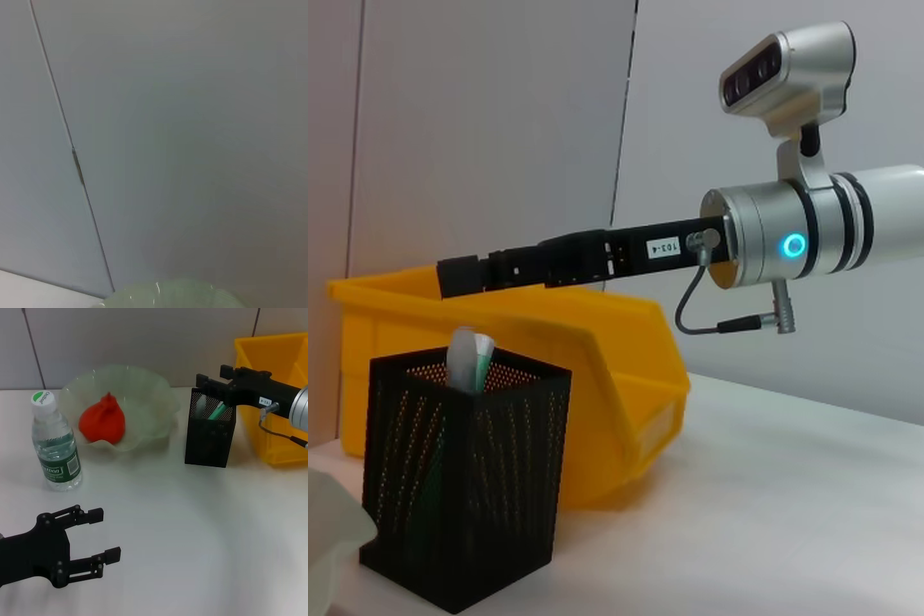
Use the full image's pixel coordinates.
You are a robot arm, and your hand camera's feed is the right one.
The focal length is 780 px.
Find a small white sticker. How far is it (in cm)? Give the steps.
Pixel: (664, 243)
Edges: (647, 250), (680, 245)
Span in the image = √((680 - 647)² + (250 - 245)²) = 33 px
Actual span ≈ 1.7 cm
Distance from the camera = focal length × actual span / span in the image = 780 × 1.7 / 33 = 40.2 cm
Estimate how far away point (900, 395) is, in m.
0.85
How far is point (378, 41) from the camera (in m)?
0.53
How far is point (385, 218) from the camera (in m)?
0.57
